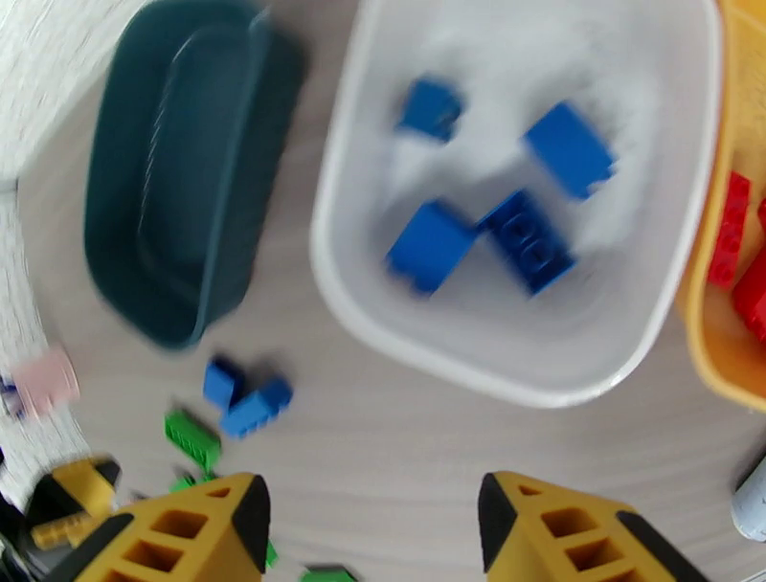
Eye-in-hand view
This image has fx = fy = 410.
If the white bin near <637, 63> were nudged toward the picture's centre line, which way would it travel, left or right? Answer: left
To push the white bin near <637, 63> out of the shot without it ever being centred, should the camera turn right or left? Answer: left
